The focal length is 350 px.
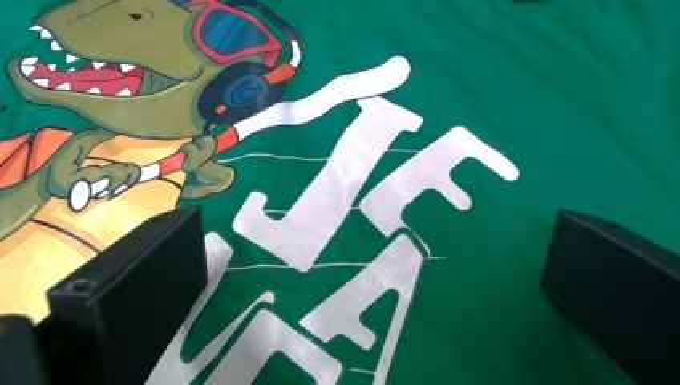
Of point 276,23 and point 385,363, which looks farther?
point 276,23

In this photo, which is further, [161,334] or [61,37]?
[61,37]

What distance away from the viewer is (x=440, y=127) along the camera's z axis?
100 mm

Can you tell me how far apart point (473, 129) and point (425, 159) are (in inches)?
0.72

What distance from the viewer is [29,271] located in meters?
0.088

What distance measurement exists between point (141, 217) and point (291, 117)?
0.053 metres

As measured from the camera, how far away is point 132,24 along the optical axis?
14.1 cm

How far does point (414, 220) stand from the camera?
8.7 centimetres

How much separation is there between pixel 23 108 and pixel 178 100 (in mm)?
53

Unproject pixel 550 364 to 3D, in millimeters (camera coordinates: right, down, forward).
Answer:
(45, 37, 73)

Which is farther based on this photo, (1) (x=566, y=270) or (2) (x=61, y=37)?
(2) (x=61, y=37)

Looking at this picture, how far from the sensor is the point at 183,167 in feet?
0.357

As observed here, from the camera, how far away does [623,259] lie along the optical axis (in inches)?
2.45

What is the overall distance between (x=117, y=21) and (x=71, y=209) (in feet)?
0.280

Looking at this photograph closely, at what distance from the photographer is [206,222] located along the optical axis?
87mm

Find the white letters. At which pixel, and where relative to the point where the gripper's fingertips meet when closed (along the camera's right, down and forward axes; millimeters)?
(326, 193), offset (-12, -6, -22)

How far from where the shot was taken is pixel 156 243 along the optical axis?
64 mm

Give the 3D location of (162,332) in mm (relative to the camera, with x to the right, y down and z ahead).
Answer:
(-33, 26, 65)
